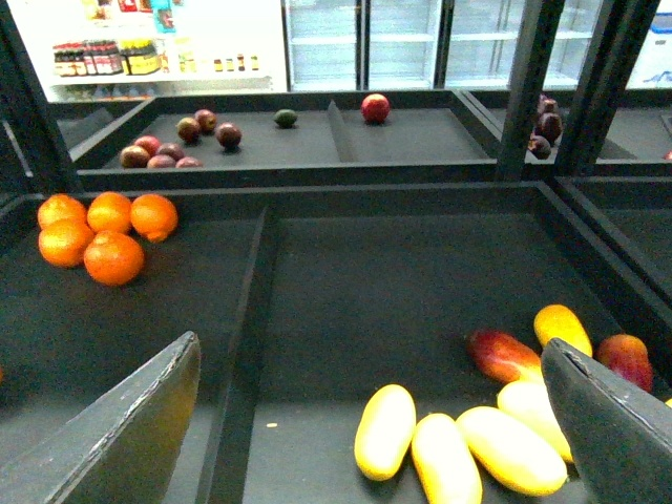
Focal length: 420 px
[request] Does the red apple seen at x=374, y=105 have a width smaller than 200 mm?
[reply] Yes
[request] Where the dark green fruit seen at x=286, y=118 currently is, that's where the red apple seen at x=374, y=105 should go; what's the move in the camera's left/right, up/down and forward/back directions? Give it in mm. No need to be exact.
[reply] Left 315 mm; down 45 mm; forward 1 mm
